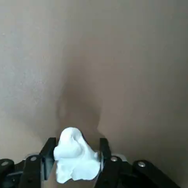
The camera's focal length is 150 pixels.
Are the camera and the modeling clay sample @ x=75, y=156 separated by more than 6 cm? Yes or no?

Yes.

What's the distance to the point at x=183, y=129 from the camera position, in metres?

It's roughly 0.144 m from the lens.

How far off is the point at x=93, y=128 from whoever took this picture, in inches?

Somewhere near 5.9 in.

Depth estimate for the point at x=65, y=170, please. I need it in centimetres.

Roughly 13.2 cm.

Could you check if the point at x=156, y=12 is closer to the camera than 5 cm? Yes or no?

No.

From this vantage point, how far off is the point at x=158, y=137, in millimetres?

Roughly 149 mm from the viewpoint.

